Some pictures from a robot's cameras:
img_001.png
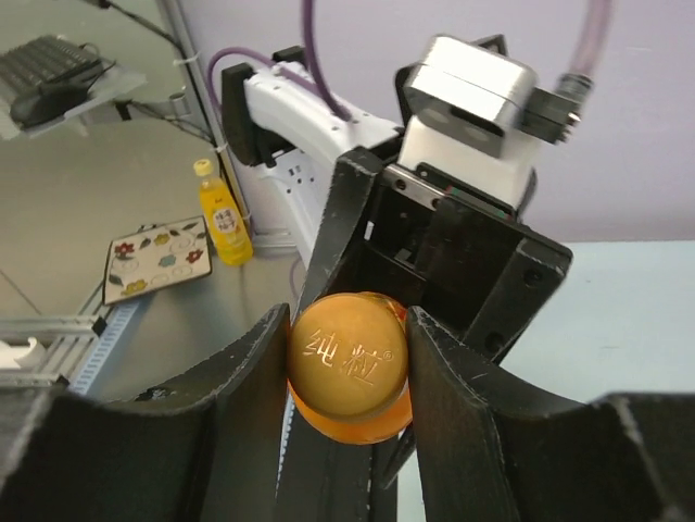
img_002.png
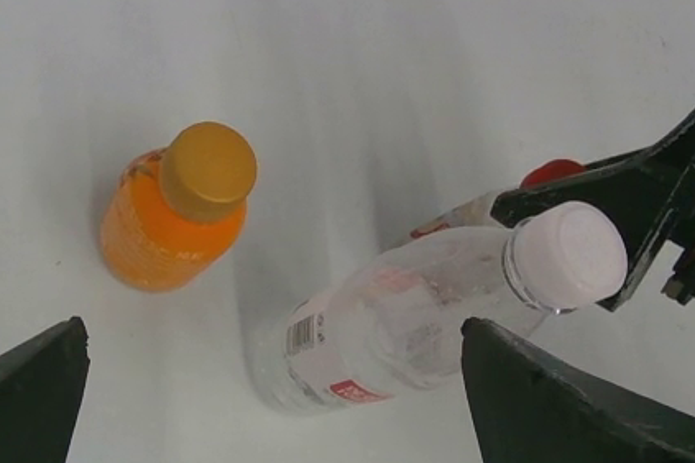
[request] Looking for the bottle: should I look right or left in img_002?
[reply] left
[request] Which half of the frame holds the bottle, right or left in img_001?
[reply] left
